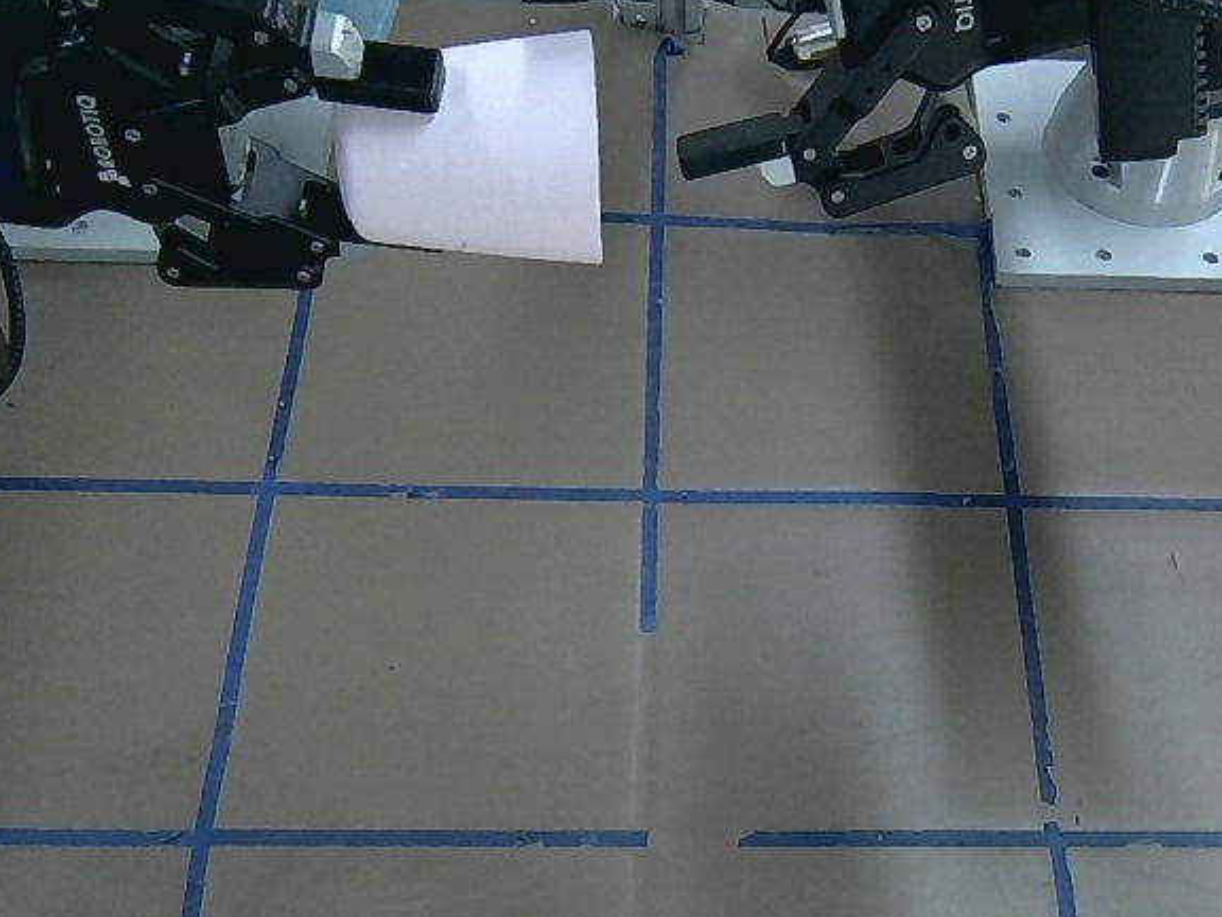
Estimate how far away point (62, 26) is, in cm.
45.7
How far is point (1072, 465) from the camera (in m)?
1.00
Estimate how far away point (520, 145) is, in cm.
47.5
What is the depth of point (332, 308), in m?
1.04
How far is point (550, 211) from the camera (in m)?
0.49
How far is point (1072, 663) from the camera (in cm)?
92.6
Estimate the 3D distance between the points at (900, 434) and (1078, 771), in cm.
26.4
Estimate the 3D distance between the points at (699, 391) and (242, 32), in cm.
57.9
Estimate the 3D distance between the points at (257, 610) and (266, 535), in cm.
5.5
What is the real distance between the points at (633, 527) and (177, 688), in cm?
29.4
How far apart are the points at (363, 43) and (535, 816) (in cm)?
49.2
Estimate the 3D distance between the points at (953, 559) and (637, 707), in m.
0.23
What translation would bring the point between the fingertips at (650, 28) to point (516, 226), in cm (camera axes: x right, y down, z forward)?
-4.5, 6.4, 0.6
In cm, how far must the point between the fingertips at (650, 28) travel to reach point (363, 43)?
9.2
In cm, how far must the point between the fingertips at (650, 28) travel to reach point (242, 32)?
12.8
